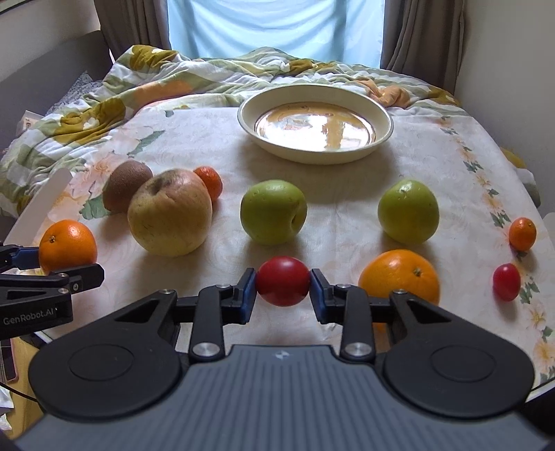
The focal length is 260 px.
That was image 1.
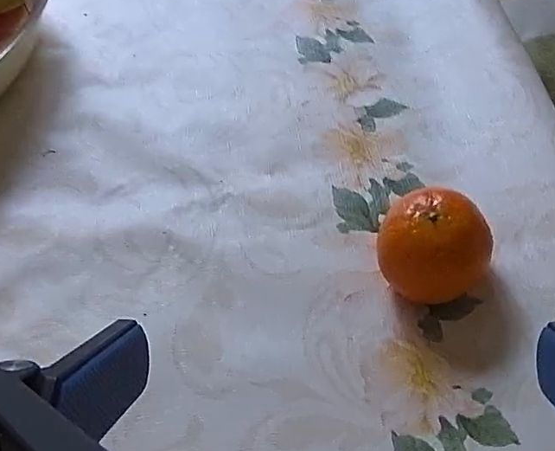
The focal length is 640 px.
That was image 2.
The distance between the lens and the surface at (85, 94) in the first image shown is thirty-two inches.
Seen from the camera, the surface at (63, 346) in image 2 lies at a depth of eight inches.
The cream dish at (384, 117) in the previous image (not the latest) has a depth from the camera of twelve inches.
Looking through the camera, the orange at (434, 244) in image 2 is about seven inches away.
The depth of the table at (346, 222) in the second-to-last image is nine inches.
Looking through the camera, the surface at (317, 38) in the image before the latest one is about forty-nine inches away.
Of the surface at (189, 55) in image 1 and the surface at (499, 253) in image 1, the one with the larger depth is the surface at (189, 55) in image 1.
